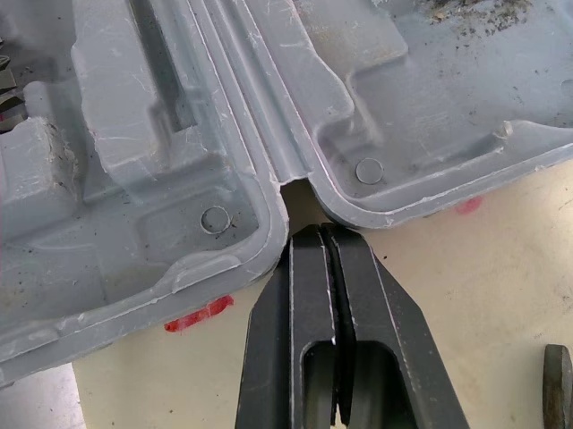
Distance, the surface at (313, 91) to the surface at (543, 214) in metres?

Roughly 0.078 meters

Is the surface at (377, 294) more remote from the camera than the surface at (543, 214)? (yes/no)

No

What's the depth of the surface at (538, 349) in this frame in metres?

Roughly 0.096 meters

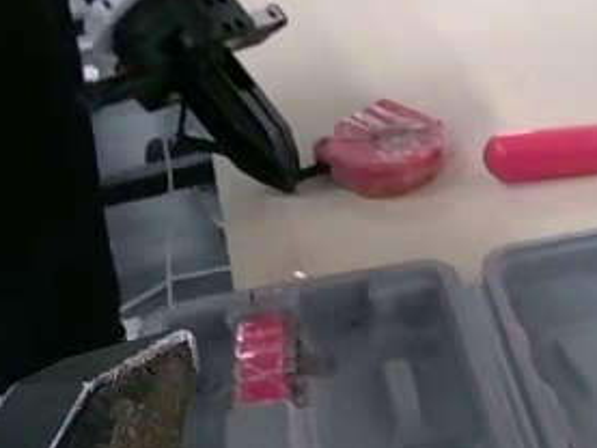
Distance, the surface at (371, 255) to the surface at (210, 371) in metres?

Roughly 0.089 meters

Is the surface at (80, 375) more remote from the camera than the surface at (313, 367)? (yes/no)

No

What's the depth of the surface at (477, 82) in this frame in metres?

Roughly 0.465 meters

